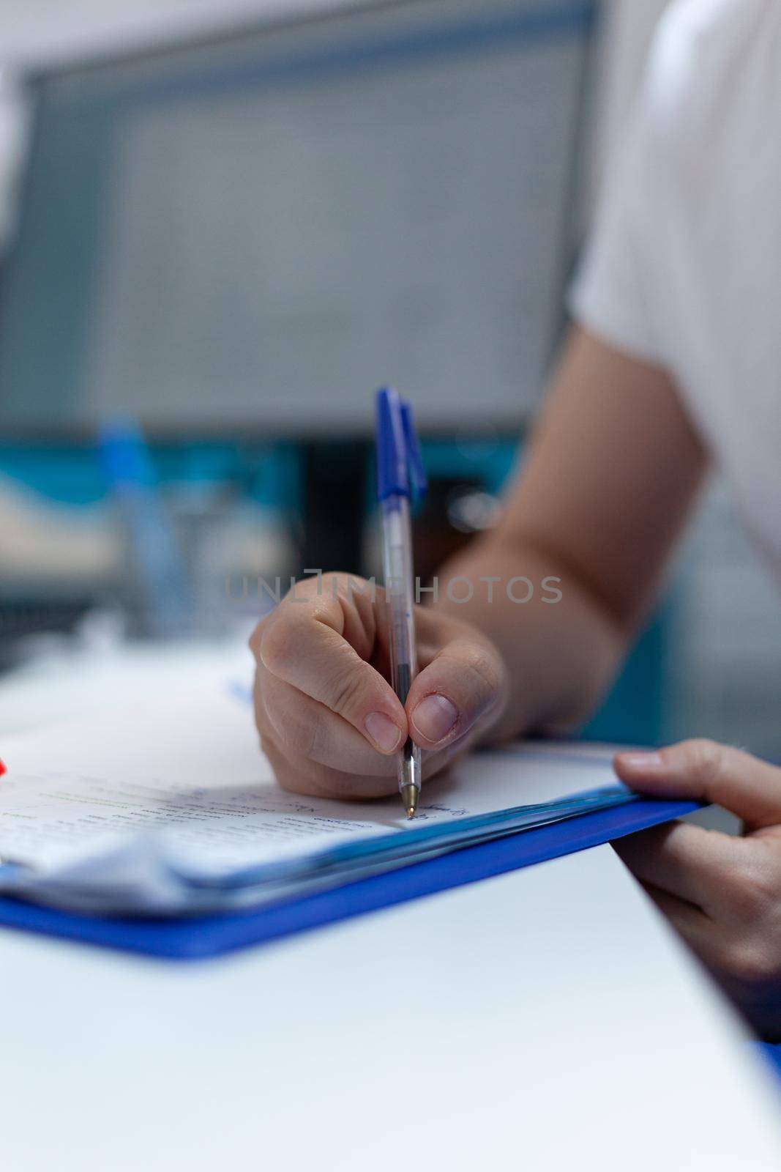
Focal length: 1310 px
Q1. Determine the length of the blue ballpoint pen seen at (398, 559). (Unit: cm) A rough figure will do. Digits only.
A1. 14

